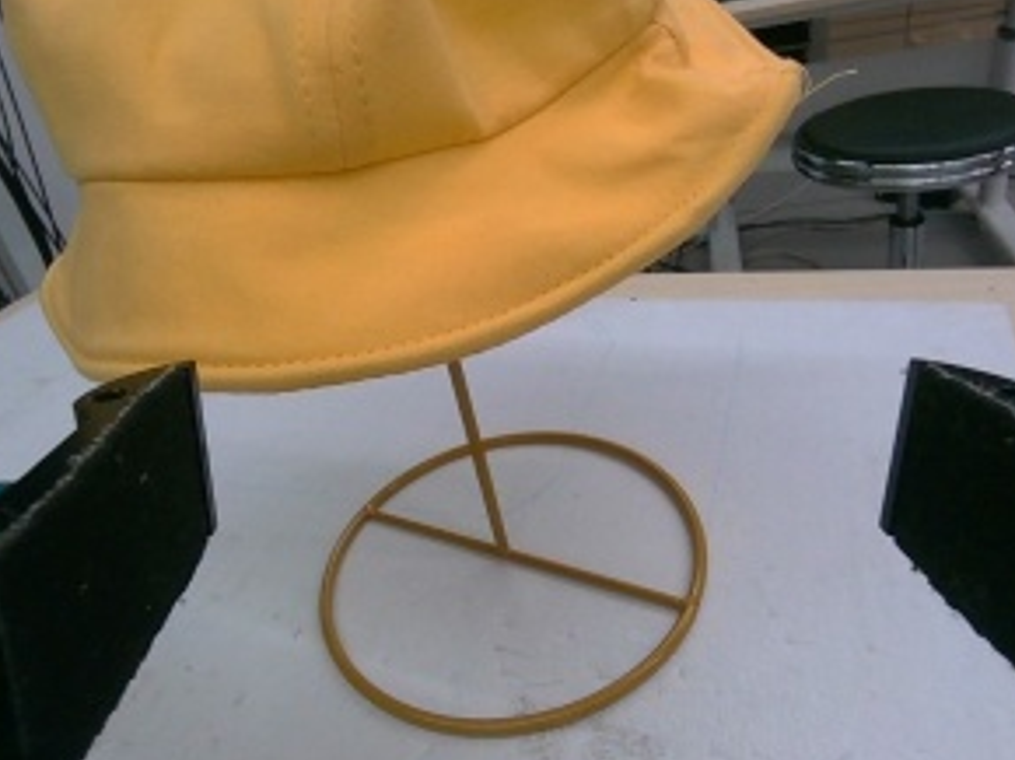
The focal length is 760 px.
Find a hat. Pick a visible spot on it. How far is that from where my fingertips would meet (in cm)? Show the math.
Where the fingertips would meet: at (525, 397), depth ≈ 11.2 cm
Hat: at (390, 127), depth ≈ 15.8 cm
Forward = object depth − fingertip depth = 15.8 − 11.2 = 4.6 cm
Right of the fingertips ≈ -2.4 cm
Down from the fingertips ≈ -5.3 cm
Straight-line distance = √(forward² + right² + down²) = √(4.6² + (-2.4)² + (-5.3)²) = 7.4 cm
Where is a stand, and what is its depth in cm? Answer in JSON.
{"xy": [512, 579], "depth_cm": 30.5}
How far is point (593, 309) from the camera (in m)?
0.48
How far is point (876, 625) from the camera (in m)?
0.25
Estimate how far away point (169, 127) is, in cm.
15.7
